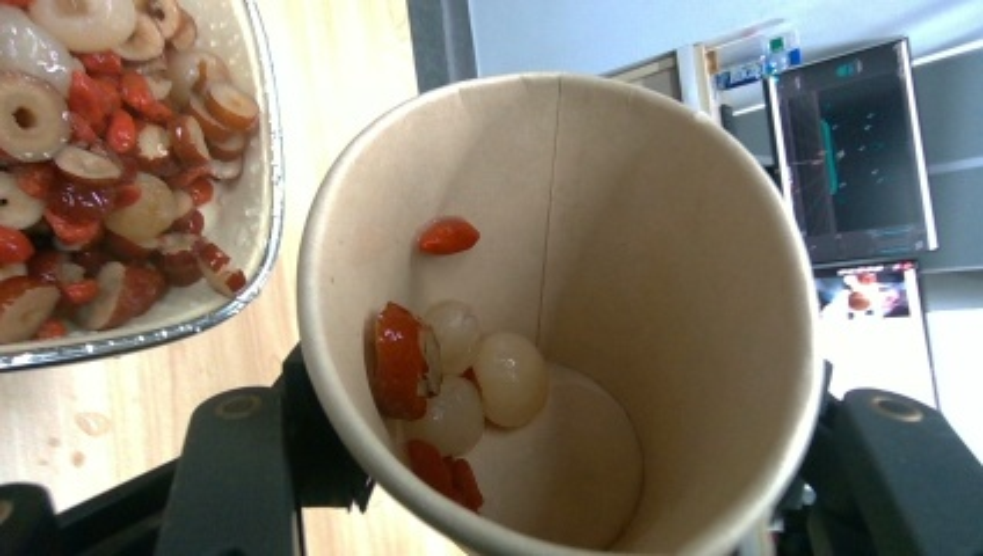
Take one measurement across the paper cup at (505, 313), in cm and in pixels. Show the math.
Real span: about 7.4 cm
Edge pixels: (300, 313), (812, 313)
Span in the image = 812 - 300 = 512 px
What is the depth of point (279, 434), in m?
0.063
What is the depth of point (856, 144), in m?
1.437
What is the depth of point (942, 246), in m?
1.608
